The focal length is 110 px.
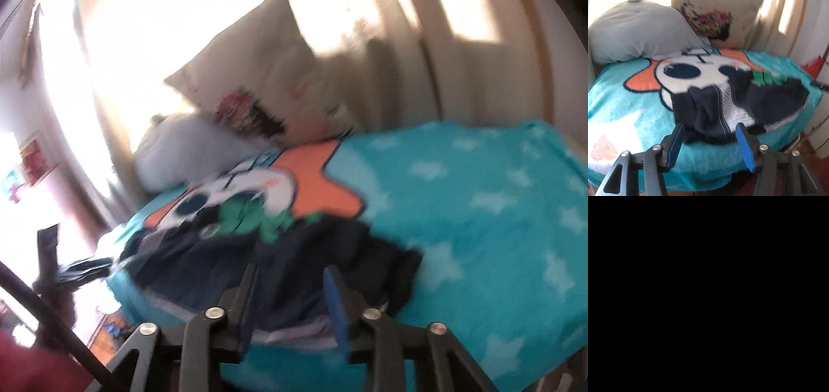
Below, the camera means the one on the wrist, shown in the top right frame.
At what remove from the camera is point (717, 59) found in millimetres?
392

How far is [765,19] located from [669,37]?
0.53 m

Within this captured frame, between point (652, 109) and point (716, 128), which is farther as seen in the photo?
point (652, 109)

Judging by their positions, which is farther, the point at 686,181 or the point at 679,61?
the point at 679,61

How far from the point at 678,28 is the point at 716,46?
21.5cm

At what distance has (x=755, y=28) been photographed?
0.49 metres

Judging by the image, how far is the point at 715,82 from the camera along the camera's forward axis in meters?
0.28

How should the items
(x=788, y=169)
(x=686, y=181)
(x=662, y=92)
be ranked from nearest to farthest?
(x=788, y=169)
(x=686, y=181)
(x=662, y=92)

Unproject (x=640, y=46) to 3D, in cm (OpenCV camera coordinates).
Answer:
(-20.1, -14.8, 26.6)

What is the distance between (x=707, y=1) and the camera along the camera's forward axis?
0.28m

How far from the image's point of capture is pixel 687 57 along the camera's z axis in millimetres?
368

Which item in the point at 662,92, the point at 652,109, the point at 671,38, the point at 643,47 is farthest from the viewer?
the point at 671,38

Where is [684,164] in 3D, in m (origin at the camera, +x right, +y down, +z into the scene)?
(-0.035, 0.096, 0.143)

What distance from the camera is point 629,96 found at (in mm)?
194

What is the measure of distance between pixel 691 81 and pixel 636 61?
0.682ft

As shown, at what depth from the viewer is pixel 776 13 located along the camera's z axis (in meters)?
0.43

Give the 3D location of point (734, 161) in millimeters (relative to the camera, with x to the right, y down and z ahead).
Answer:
(46, 116, 180)

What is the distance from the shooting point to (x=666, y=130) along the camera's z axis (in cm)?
17.0

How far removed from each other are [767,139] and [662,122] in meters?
0.21

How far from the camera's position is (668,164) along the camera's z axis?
63 mm

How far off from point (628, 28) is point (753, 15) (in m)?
0.46

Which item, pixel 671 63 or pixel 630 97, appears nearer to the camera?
pixel 630 97

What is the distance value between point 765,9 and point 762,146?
2.209 feet
